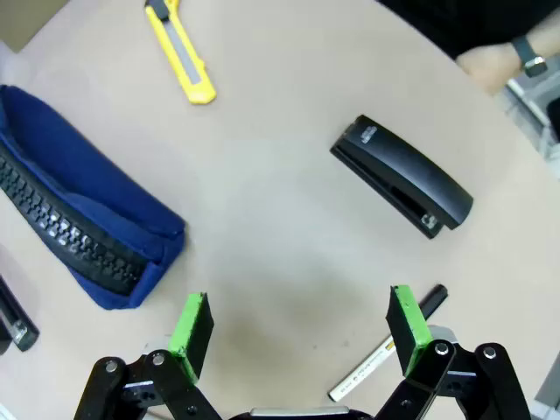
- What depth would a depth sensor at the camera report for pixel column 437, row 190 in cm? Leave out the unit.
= 21.4
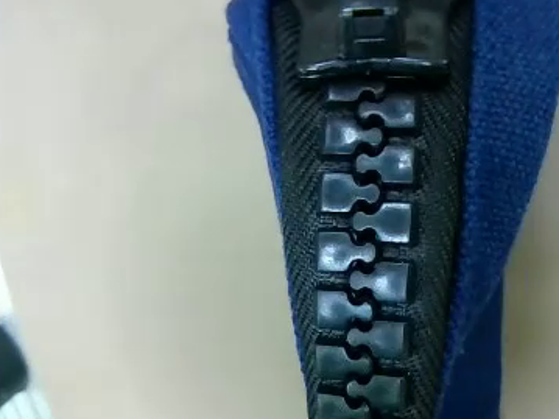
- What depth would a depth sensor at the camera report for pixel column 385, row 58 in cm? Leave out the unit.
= 7.1
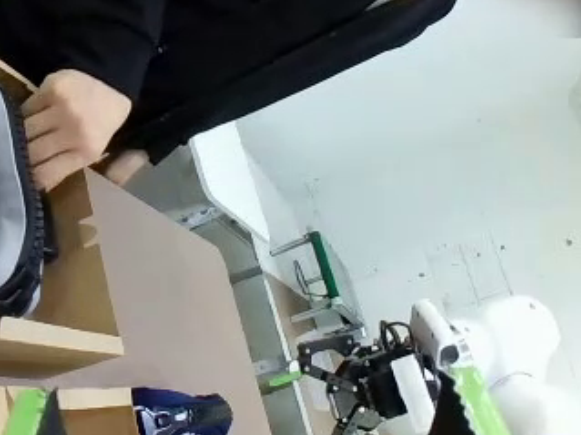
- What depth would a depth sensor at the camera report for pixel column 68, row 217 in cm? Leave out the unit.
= 59.0
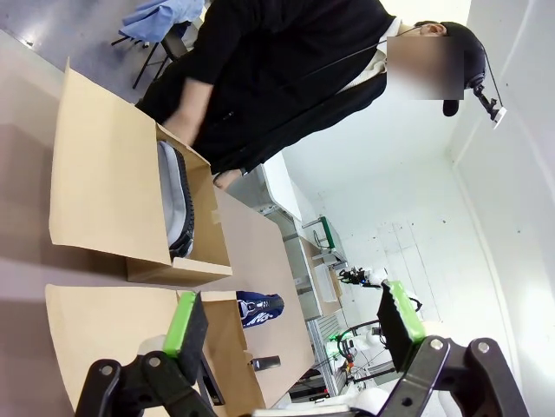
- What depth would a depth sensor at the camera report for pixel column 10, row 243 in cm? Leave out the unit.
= 25.5
